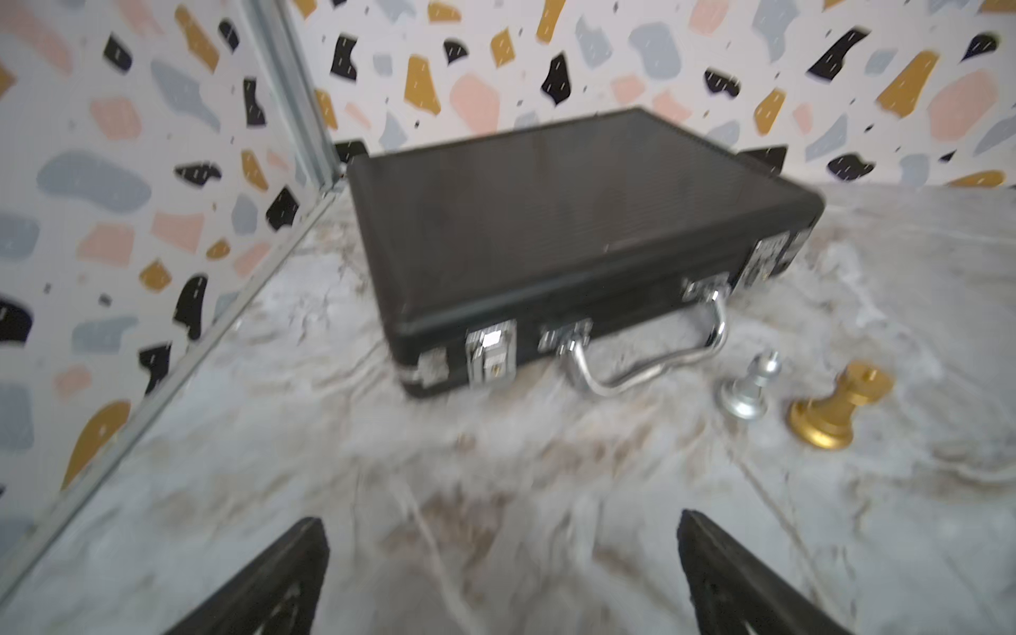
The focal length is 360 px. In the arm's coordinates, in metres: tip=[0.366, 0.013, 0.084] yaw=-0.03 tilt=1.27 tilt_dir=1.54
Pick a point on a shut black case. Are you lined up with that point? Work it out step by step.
Shut black case: pixel (550, 230)
Spot straight below the gripper: (505, 600)
Gap right in the image ~ 0.029 m
Gap up in the image ~ 0.157 m
Image right, in the arm's axes = (cos(yaw), sin(yaw)) = (cos(-0.03), sin(-0.03)) = (1.000, -0.030)
Image up, in the arm's axes = (-sin(yaw), cos(yaw)) = (0.030, 1.000)
Move = gap right * image right + gap up * image up = 0.029 * (1.000, -0.030) + 0.157 * (0.030, 1.000) = (0.034, 0.156) m
Goal = tip + move = (0.366, 0.013) + (0.034, 0.156) = (0.400, 0.169) m
Length of the move = sqrt(0.034**2 + 0.156**2) = 0.160 m
Lined up (within 0.02 m)? 0.160 >= 0.02, so no
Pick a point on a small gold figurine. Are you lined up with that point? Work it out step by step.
Small gold figurine: pixel (836, 407)
Spot straight below the gripper: (505, 600)
Gap right in the image ~ 0.169 m
Gap up in the image ~ 0.069 m
Image right, in the arm's axes = (cos(yaw), sin(yaw)) = (cos(-0.03), sin(-0.03)) = (1.000, -0.030)
Image up, in the arm's axes = (-sin(yaw), cos(yaw)) = (0.030, 1.000)
Move = gap right * image right + gap up * image up = 0.169 * (1.000, -0.030) + 0.069 * (0.030, 1.000) = (0.171, 0.064) m
Goal = tip + move = (0.366, 0.013) + (0.171, 0.064) = (0.537, 0.077) m
Length of the move = sqrt(0.171**2 + 0.064**2) = 0.183 m
Lined up (within 0.02 m)? 0.183 >= 0.02, so no
